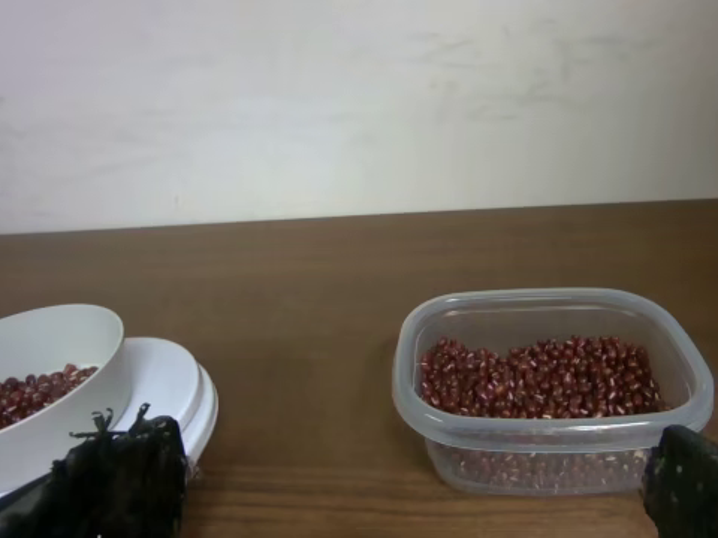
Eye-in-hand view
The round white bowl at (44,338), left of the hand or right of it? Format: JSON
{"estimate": "left"}

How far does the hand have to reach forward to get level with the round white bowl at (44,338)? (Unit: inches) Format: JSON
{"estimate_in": 7.7}

